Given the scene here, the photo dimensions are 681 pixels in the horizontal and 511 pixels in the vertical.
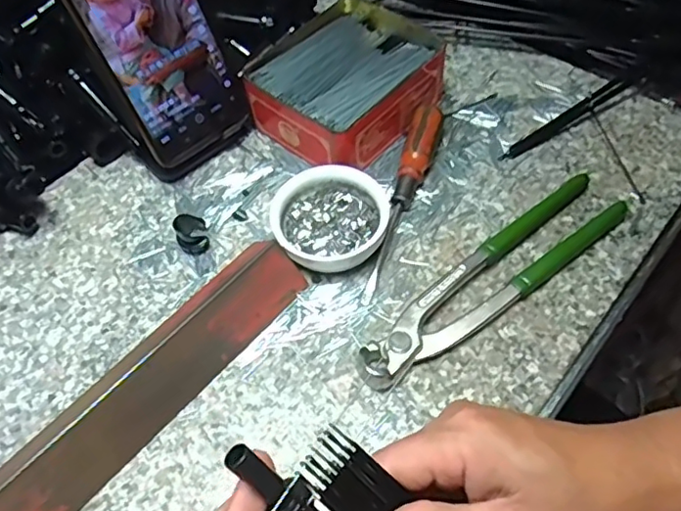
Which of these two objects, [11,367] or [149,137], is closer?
[11,367]

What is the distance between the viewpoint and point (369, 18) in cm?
46.5

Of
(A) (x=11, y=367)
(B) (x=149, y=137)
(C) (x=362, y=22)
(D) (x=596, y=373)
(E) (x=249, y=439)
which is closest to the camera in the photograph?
(E) (x=249, y=439)

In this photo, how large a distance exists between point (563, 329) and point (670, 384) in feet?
2.160

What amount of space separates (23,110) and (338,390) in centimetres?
28.2

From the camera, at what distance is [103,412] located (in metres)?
0.309

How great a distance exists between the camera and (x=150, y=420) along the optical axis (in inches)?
12.65

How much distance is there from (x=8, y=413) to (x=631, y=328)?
0.783 metres

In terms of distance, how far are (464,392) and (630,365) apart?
63.9 centimetres

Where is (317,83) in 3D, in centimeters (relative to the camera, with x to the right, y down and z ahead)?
(-1.6, -12.3, 42.7)

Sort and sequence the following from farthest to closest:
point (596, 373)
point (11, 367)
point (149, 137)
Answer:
point (596, 373) → point (149, 137) → point (11, 367)

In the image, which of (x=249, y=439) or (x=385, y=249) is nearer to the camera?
(x=249, y=439)

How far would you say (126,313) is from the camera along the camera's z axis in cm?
36.6

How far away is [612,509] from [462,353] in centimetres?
12.5

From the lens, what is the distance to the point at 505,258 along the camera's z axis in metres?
0.373

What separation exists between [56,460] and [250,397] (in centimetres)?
10.1

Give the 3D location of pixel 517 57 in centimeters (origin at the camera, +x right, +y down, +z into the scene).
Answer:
(14.4, -16.1, 48.5)

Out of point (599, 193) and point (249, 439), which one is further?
point (599, 193)

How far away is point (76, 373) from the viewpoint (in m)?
0.345

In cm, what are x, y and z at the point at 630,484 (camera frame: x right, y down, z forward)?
(11.2, 8.8, 22.9)

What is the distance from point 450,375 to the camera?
33.2 cm

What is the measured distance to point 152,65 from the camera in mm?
380

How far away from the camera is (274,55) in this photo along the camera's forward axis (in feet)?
1.433
